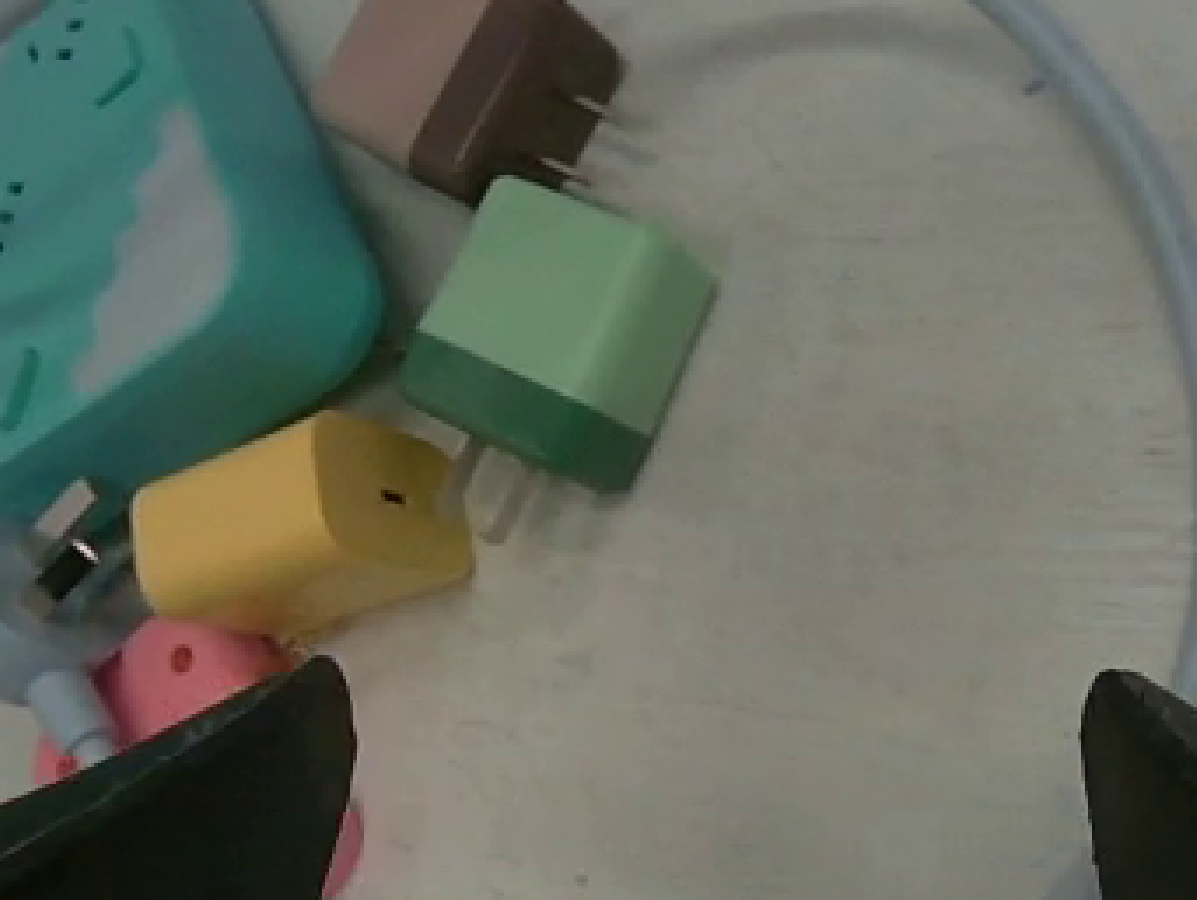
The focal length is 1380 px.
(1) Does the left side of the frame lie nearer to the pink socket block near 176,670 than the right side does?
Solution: yes
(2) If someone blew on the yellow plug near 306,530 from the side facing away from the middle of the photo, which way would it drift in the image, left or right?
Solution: right
